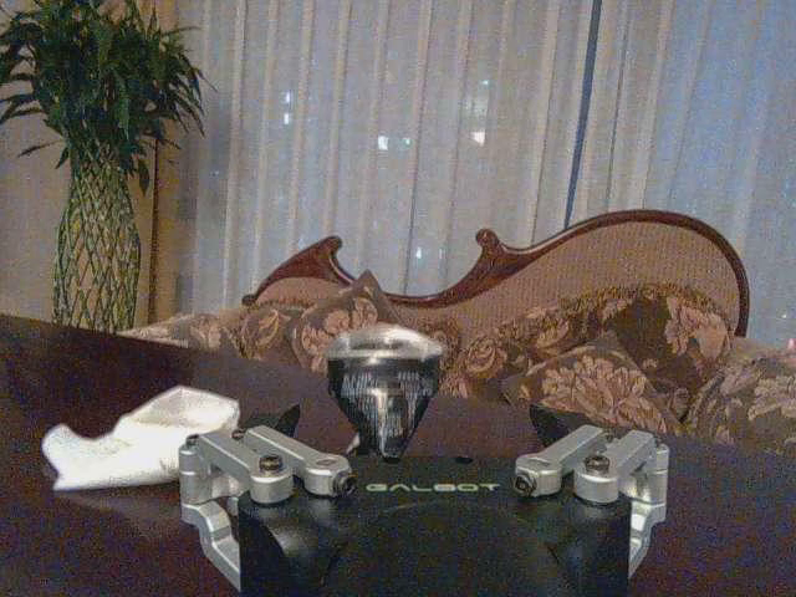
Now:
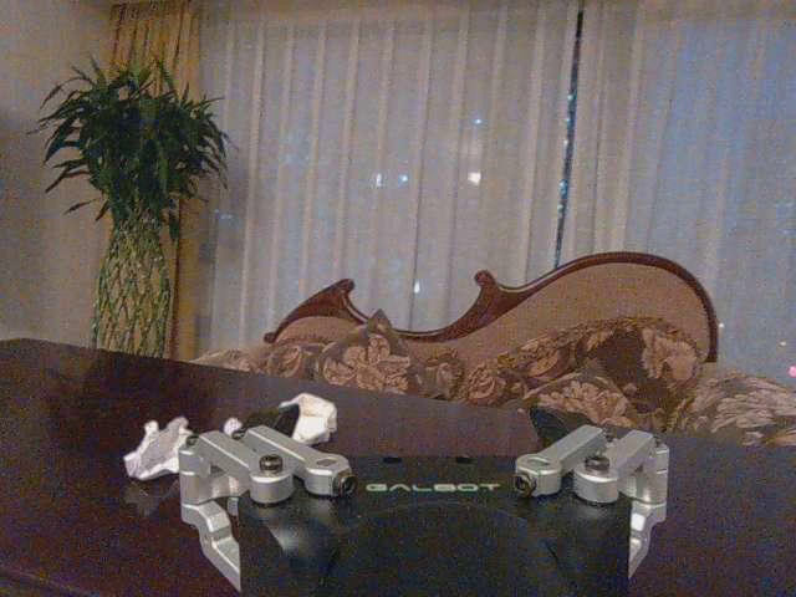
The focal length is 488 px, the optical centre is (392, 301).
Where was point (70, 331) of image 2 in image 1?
[40, 290]
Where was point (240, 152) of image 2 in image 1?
[220, 95]
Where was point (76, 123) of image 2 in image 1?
[23, 51]
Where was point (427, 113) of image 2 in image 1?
[428, 53]
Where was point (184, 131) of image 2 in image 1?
[152, 65]
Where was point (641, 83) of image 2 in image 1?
[671, 20]
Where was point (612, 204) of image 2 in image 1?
[631, 159]
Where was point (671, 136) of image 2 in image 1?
[702, 81]
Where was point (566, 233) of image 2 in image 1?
[579, 190]
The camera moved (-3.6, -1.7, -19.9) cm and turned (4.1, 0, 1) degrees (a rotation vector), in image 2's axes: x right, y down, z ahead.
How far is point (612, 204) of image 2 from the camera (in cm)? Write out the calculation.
In image 1: (631, 159)
Lens distortion: small
Corrected for the turn = (631, 159) rotated by (-4.1, 0, -1) degrees = (624, 192)
Parallax in x = 624 − 612 = 12 px
Pixels from centre = 624 − 392 = 232 px
Depth = (focal length × move right − pixels from centre × move ahead) ÷ parallax = (488 × (-3.6) − 232 × (-19.9)) ÷ 12 = (-1756.8 − (-4616.8)) ÷ 12 = 2860 ÷ 12 = 238.3 cm
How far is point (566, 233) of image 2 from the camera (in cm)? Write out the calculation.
In image 1: (579, 190)
Lens distortion: small
Corrected for the turn = (579, 190) rotated by (-4.1, 0, -1) degrees = (575, 223)
Parallax in y = 223 − 233 = -10 px
Pixels from centre = 223 − 301 = -78 px
Depth = (focal length × move down − pixels from centre × move ahead) ÷ parallax = (488 × (-1.7) − (-78) × (-19.9)) ÷ (-10) = (-829.6 − 1552.2) ÷ (-10) = -2381.8 ÷ (-10) = 238.2 cm
